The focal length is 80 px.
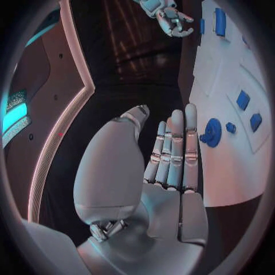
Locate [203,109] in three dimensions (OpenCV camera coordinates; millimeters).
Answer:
(210, -72, 196)

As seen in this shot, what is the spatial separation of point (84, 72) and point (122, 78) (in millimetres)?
822

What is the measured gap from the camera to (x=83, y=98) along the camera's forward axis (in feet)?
3.888

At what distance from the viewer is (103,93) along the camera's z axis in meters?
1.302

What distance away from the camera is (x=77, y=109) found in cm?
108.5

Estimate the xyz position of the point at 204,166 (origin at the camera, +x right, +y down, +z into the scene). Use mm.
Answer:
(193, 68, 175)

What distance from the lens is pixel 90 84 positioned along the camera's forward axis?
50.99 inches

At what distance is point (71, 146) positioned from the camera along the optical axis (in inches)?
31.52

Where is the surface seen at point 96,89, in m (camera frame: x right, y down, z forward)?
(-0.927, -0.841, 1.450)

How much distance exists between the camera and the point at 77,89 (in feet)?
3.548

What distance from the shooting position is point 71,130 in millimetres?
930

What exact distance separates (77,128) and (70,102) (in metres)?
0.459

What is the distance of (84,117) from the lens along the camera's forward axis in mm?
1030

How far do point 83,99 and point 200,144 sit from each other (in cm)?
167.5

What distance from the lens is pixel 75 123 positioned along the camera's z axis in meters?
0.991
